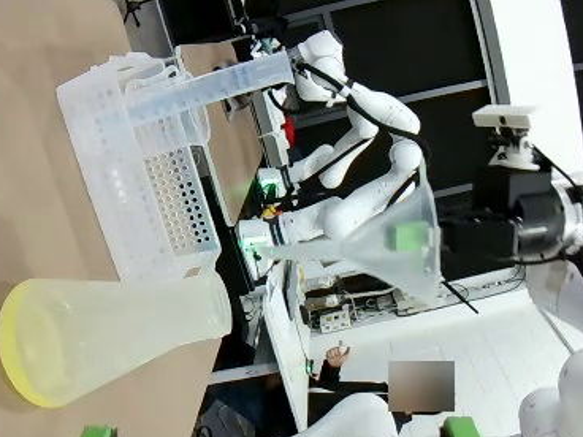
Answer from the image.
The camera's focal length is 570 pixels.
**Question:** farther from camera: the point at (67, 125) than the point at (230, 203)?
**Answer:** no

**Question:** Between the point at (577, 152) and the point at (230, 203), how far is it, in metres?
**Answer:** Approximately 3.48 meters.

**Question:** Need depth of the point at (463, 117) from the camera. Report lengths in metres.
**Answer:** Depth: 4.34 meters.

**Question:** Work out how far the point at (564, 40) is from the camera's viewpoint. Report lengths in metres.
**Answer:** About 3.95 meters.

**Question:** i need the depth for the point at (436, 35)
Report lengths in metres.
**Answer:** Approximately 4.12 meters.

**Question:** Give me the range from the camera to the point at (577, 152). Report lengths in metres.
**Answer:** That's 4.26 meters.

